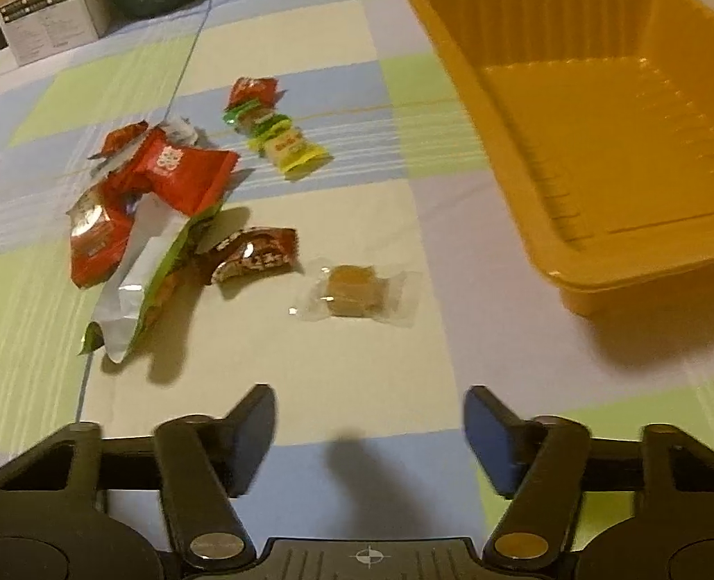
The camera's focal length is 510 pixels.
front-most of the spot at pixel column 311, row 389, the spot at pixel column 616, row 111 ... spot at pixel column 311, row 389
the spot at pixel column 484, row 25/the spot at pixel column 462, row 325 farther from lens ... spot at pixel column 484, row 25
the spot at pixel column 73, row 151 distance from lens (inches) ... 14
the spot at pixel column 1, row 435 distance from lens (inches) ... 8
